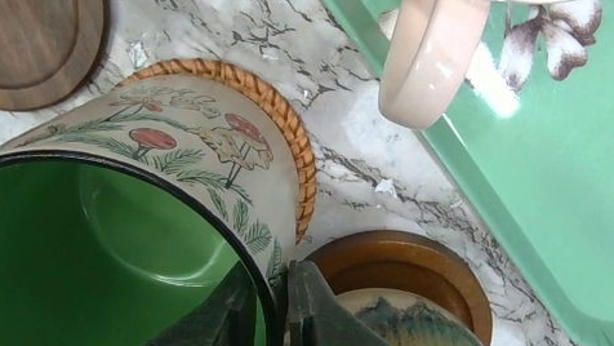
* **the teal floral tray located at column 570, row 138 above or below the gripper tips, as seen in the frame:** above
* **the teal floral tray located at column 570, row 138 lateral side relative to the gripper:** right
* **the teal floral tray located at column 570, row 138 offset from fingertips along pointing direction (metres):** 0.078
